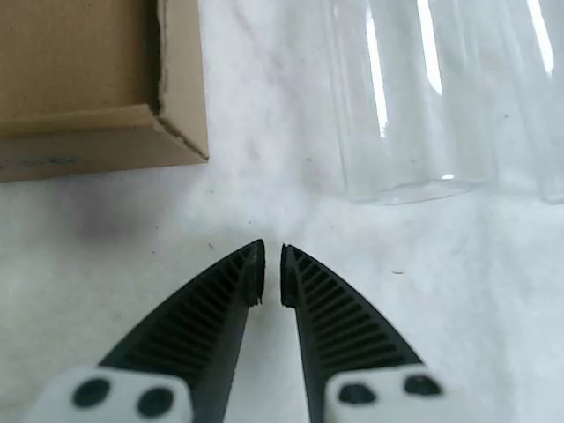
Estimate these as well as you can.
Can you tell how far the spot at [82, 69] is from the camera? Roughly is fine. Approx. 15 centimeters.
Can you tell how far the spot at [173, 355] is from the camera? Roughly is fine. Approx. 9 centimeters.
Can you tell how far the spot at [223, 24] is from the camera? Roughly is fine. Approx. 19 centimeters.
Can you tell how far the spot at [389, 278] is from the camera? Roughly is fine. Approx. 18 centimeters.
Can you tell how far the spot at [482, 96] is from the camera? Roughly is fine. Approx. 19 centimeters.
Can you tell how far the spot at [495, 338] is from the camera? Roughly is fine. Approx. 18 centimeters.
